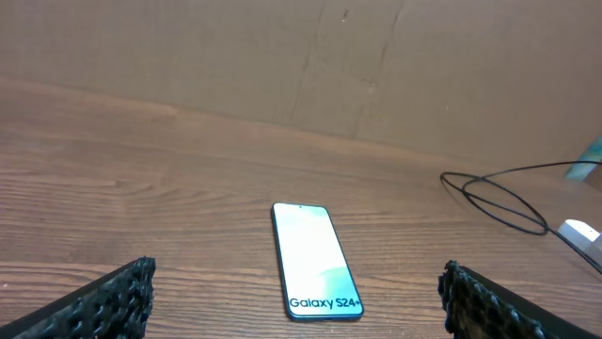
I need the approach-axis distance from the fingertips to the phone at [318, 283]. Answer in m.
0.149
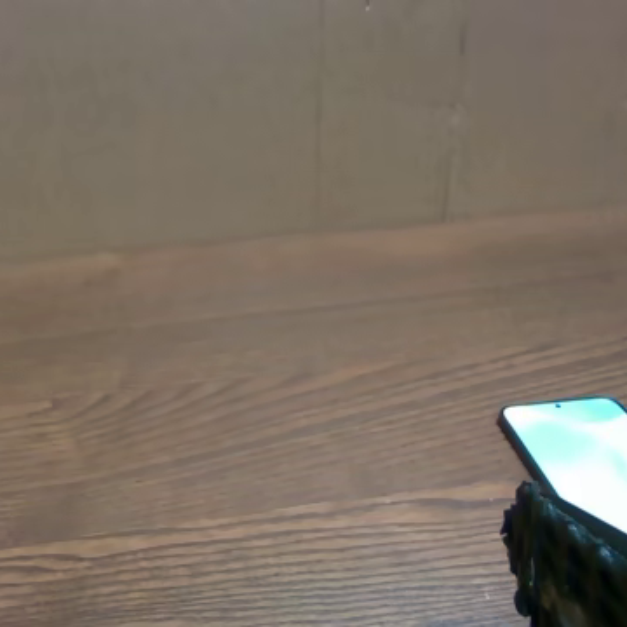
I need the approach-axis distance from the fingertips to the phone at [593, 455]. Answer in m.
0.175
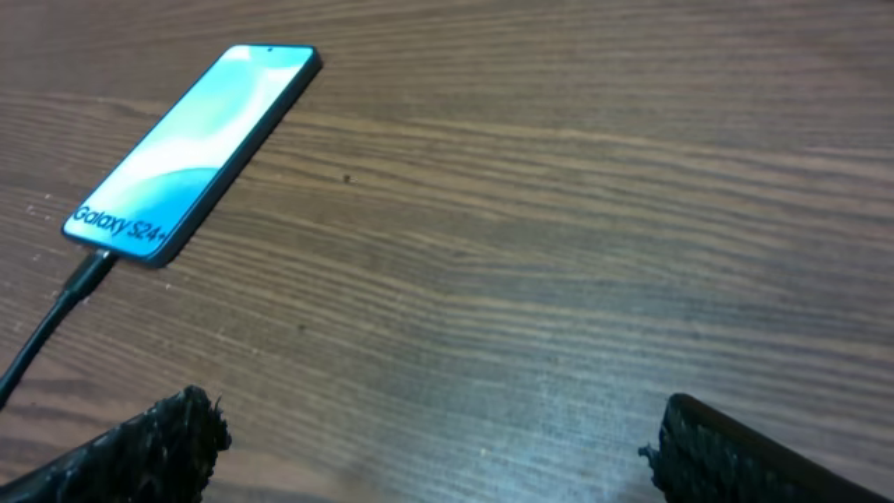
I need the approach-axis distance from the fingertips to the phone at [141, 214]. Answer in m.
0.136
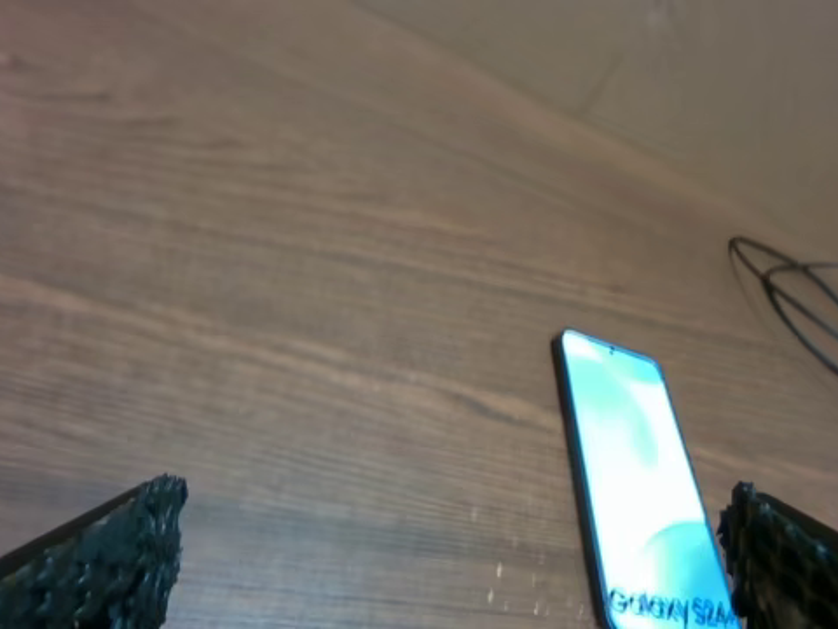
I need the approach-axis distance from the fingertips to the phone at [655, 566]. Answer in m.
0.102
